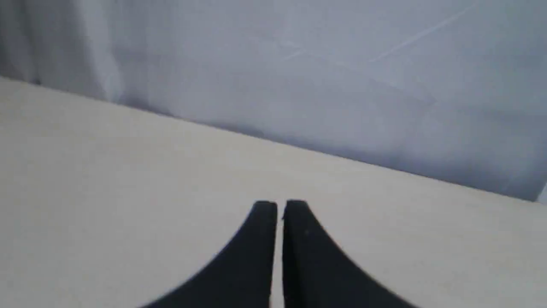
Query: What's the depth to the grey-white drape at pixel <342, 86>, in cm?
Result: Its depth is about 72.2 cm.
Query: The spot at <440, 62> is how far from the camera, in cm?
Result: Somewhere near 65.7 cm.
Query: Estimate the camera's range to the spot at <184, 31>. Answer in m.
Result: Approximately 0.754 m.
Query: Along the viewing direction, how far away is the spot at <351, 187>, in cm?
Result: Approximately 66.0 cm.
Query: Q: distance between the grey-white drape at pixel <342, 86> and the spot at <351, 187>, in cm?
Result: About 19.4 cm, straight-line.
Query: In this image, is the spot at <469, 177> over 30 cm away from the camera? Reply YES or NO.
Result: YES
